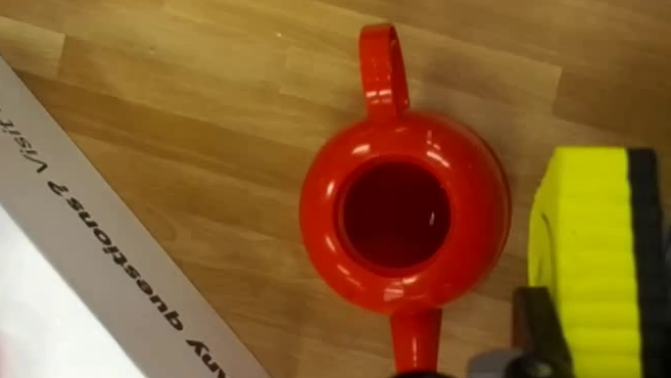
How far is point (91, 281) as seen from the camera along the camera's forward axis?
1.210ft

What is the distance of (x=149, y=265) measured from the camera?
43.4cm

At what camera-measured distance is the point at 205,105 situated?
0.461 m

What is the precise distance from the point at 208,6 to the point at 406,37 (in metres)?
0.116

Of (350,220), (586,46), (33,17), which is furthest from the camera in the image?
(33,17)

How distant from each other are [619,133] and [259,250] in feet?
0.722

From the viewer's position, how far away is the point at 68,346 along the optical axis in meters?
0.352

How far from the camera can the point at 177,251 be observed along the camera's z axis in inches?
18.32

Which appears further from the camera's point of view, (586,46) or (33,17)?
(33,17)

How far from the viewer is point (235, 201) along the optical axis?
45.7cm

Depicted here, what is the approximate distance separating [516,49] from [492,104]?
34 millimetres

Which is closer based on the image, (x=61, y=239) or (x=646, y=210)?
(x=646, y=210)

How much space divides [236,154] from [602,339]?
338 millimetres

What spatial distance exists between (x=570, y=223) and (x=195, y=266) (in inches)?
13.21

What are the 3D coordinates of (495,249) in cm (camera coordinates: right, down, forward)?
(7.8, 3.0, 36.0)

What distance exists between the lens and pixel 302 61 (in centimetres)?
44.8

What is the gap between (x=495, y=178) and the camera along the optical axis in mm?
358

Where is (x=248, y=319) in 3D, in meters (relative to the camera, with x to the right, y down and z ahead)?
(-0.051, 0.078, 0.457)

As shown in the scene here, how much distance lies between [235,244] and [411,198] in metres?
0.126

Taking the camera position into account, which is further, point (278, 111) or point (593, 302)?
point (278, 111)

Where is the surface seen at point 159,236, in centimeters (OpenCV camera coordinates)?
(-10.2, 2.9, 46.7)

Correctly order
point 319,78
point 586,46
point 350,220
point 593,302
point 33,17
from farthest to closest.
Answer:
point 33,17, point 319,78, point 586,46, point 350,220, point 593,302

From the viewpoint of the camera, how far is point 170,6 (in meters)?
0.465
